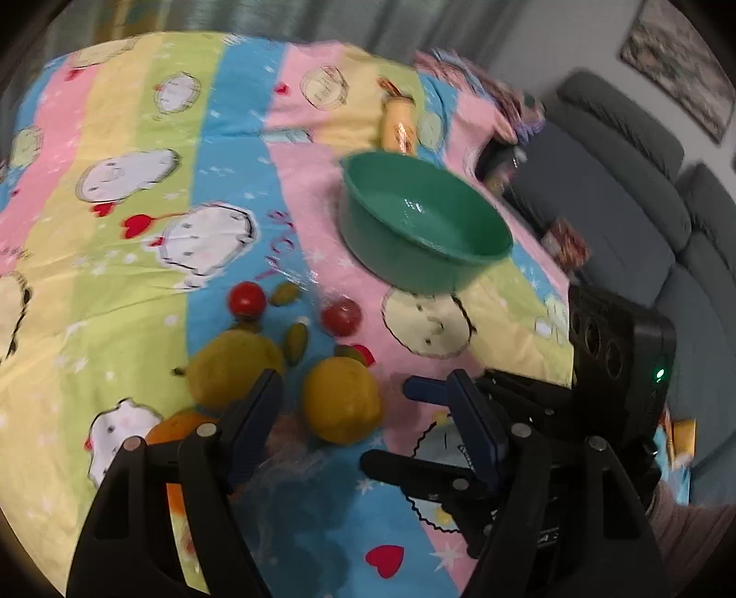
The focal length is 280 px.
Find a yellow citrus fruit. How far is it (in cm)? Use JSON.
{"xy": [341, 399], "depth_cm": 15.0}
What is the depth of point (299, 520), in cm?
12.7
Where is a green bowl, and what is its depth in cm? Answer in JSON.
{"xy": [422, 244], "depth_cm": 22.0}
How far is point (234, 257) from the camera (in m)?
0.235
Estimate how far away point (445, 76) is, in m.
0.563
